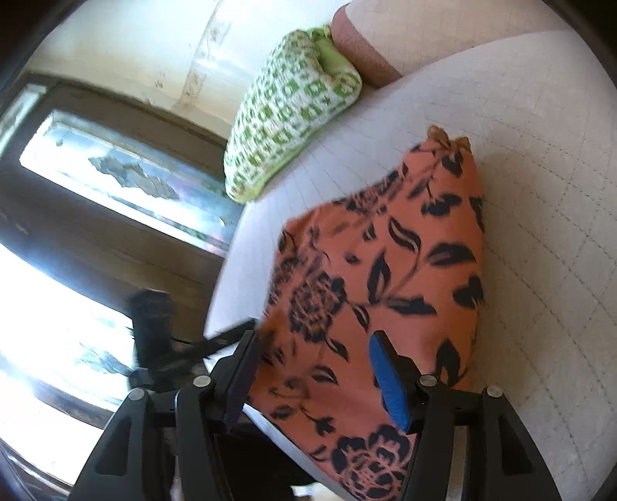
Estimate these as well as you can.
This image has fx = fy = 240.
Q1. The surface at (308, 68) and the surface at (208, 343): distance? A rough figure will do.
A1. 0.49 metres

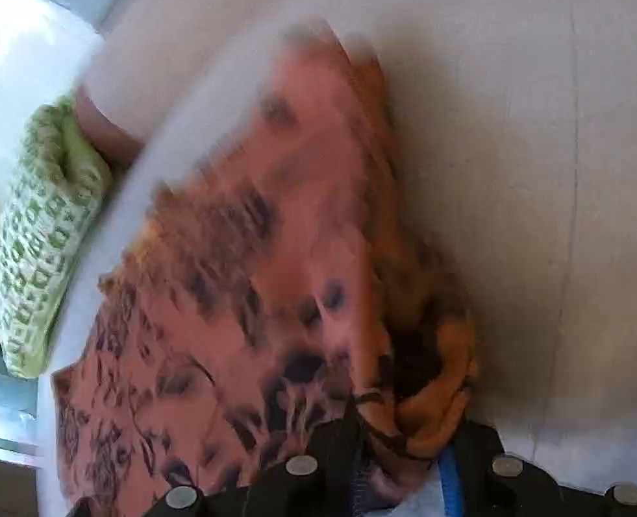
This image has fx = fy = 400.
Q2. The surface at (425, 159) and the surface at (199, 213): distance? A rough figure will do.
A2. 0.15 metres

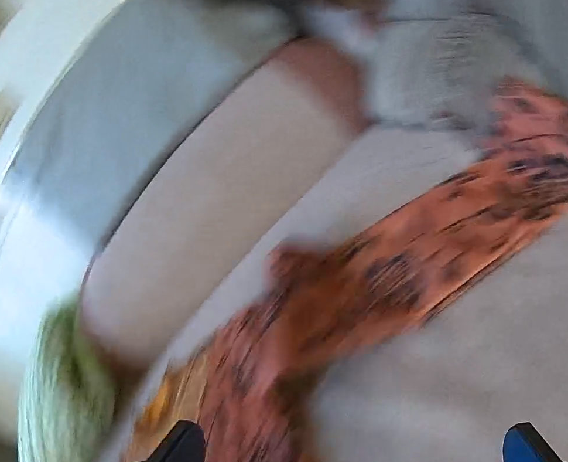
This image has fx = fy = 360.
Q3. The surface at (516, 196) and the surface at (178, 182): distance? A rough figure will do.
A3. 0.53 metres

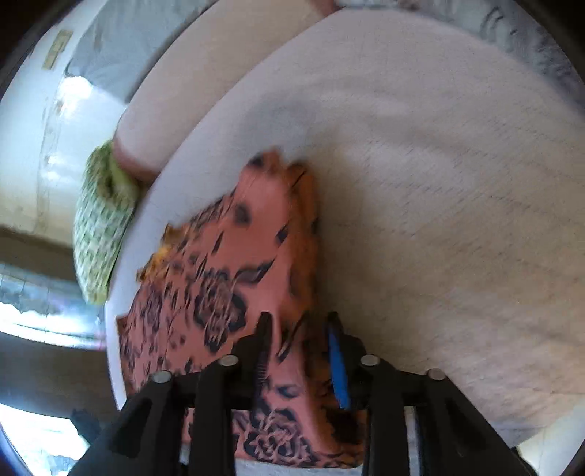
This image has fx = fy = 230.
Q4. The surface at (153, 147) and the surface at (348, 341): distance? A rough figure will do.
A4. 0.65 metres

